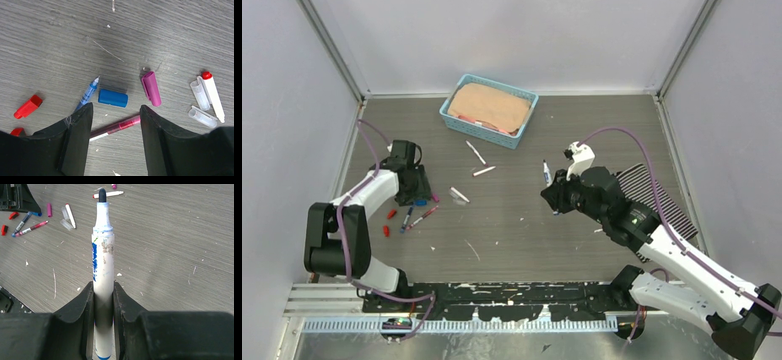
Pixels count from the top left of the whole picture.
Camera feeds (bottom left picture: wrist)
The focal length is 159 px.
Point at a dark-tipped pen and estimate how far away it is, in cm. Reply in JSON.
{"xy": [102, 251], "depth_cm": 10.0}
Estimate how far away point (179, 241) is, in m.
0.330
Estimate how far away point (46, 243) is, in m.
0.448
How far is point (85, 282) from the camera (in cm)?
38.4
